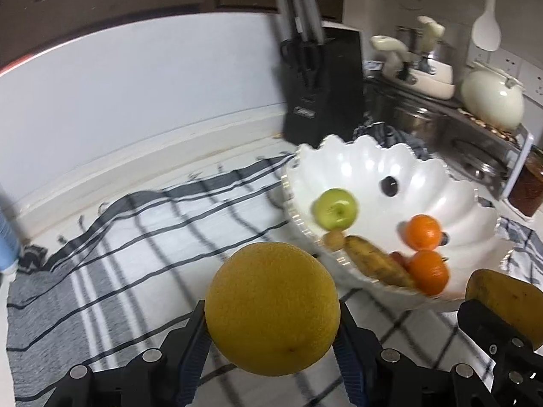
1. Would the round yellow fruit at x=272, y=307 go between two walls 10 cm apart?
yes
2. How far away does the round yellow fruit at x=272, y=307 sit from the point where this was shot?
8.2 cm
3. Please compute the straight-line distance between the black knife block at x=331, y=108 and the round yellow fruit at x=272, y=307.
41.8 cm
